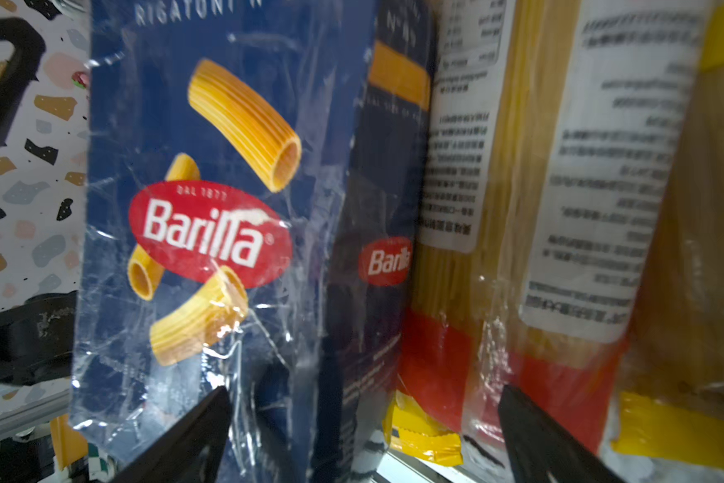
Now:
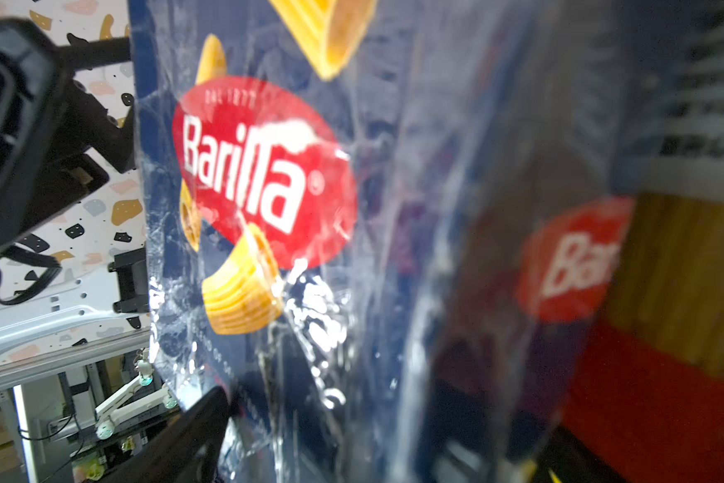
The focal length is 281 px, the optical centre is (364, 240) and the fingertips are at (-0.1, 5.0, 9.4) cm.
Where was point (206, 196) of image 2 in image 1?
[177, 254]
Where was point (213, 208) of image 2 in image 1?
[183, 261]
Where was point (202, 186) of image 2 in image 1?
[171, 247]
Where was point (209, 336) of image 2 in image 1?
[152, 374]
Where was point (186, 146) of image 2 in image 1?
[150, 220]
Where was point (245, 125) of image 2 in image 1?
[218, 209]
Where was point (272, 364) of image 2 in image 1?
[231, 361]
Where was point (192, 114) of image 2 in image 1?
[161, 198]
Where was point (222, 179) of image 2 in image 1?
[195, 241]
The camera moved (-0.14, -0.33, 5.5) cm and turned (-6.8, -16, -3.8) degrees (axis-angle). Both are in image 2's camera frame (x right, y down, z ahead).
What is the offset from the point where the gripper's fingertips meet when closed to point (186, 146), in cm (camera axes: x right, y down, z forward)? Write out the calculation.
Match in image 1: (150, 220)
Lens distortion: small
Corrected for the turn = (150, 220) rotated by (6.8, 16, 3.8) degrees = (255, 181)
Parallax in x = 255 - 186 = 69 px
Pixels from centre = 255 - 364 = -109 px
Depth = (focal length · move right - pixels from centre · move ahead) / parallax = (281 · (-0.14) - (-109) · 5.5) / 69 = (-39.34 - (-599.5)) / 69 = 560.16 / 69 = 8.1 cm
Right of the camera ≈ -5.2 cm
Down from the camera ≈ -2.5 cm
From the fingertips = (right, down, depth) - fingertips = (-5.2, -2.5, 8.1) - (-0.1, 5.0, 9.4) = (-5.1, -7.5, -1.3) cm
Would closing now pinch that exact spot? no
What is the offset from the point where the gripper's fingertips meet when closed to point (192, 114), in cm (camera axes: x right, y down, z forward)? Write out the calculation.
Match in image 1: (161, 198)
Lens distortion: small
Corrected for the turn = (161, 198) rotated by (6.8, 16, 3.8) degrees = (263, 162)
Parallax in x = 263 - 192 = 71 px
Pixels from centre = 263 - 364 = -101 px
Depth = (focal length · move right - pixels from centre · move ahead) / parallax = (281 · (-0.14) - (-101) · 5.5) / 71 = (-39.34 - (-555.5)) / 71 = 516.16 / 71 = 7.3 cm
Right of the camera ≈ -4.5 cm
Down from the camera ≈ -3.1 cm
From the fingertips = (right, down, depth) - fingertips = (-4.5, -3.1, 7.3) - (-0.1, 5.0, 9.4) = (-4.4, -8.1, -2.1) cm
Would closing now pinch that exact spot? no
